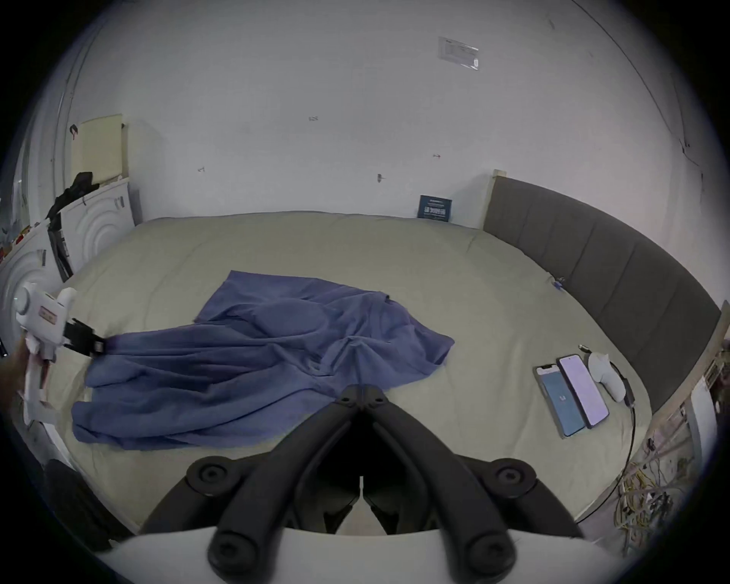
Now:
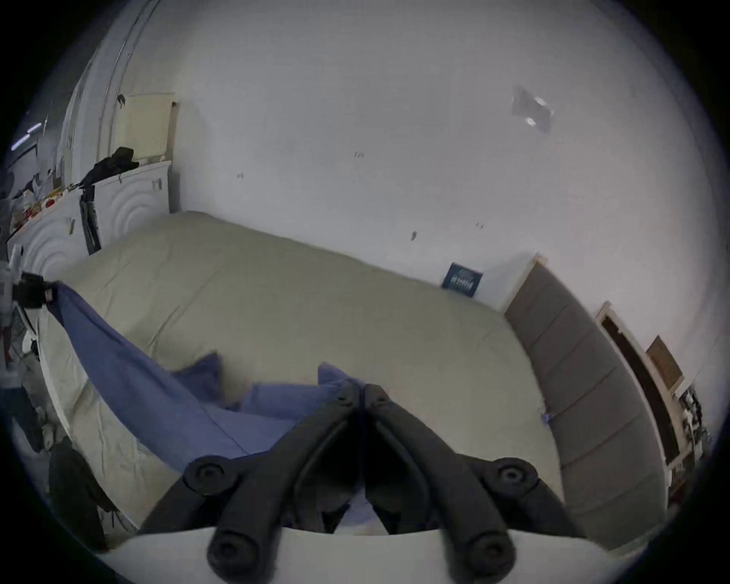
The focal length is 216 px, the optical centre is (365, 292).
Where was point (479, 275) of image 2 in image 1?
[449, 201]
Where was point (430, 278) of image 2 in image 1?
[403, 213]
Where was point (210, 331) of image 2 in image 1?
[203, 281]
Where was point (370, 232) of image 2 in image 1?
[337, 185]
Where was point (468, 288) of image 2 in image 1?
[443, 214]
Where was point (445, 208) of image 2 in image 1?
[400, 146]
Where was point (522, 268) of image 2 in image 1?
[486, 185]
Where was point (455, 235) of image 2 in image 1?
[416, 168]
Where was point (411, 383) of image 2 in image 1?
[423, 276]
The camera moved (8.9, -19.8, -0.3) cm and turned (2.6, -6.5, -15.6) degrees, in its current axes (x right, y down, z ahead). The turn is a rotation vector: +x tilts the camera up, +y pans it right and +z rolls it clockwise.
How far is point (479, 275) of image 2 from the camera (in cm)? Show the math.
In image 1: (449, 201)
Lens distortion: too large to triangulate
Estimated depth ≈ 97.7 cm
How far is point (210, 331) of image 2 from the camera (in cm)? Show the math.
In image 1: (203, 281)
Lens distortion: too large to triangulate
Estimated depth ≈ 45.6 cm
